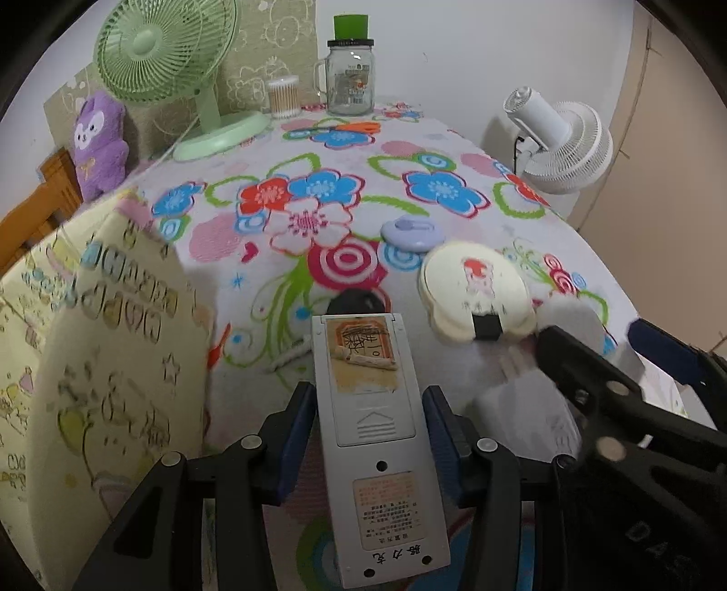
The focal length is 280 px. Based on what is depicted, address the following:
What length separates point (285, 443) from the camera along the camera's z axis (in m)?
0.077

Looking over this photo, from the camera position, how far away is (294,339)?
0.500ft

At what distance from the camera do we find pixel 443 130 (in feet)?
1.130

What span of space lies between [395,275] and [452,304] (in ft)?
0.140

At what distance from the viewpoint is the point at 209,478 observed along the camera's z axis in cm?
6.2

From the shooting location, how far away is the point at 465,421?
3.52 inches

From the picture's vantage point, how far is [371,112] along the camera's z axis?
0.380 metres

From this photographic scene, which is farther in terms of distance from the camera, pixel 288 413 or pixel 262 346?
pixel 262 346

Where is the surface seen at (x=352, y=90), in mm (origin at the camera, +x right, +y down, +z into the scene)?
(-22, -357, 332)

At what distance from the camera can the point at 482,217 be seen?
21.6 cm

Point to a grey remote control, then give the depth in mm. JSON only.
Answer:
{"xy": [370, 423], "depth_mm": 102}

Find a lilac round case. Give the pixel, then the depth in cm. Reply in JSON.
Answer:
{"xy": [411, 232], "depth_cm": 18.7}

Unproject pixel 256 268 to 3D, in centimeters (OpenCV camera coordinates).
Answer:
(-7.5, -3.4, 18.1)

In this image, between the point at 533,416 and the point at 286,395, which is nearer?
the point at 533,416

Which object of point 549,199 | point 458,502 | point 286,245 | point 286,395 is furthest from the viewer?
point 549,199

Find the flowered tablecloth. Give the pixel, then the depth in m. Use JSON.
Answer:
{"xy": [318, 191], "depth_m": 0.233}

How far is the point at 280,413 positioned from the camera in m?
0.091

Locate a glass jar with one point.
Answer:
[350, 77]

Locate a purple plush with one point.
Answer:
(100, 141)

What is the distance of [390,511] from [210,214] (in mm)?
267

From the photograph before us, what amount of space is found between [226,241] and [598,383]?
244mm

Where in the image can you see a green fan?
[168, 50]

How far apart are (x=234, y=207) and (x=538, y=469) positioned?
11.07 inches
